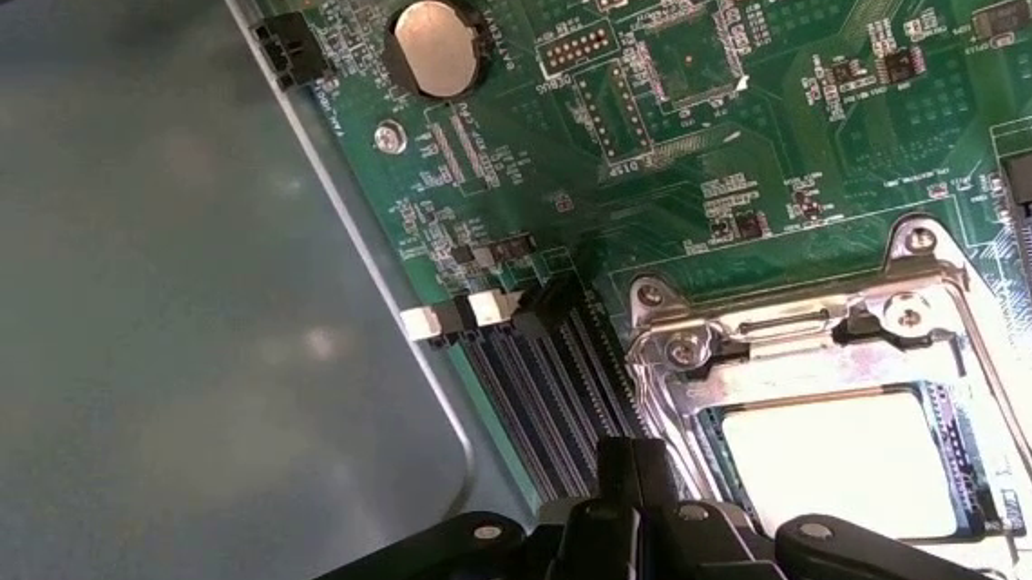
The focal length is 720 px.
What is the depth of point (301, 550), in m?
0.145
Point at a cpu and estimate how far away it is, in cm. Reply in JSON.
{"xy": [851, 459], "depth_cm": 15.1}
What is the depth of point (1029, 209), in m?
0.111
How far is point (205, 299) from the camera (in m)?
0.139
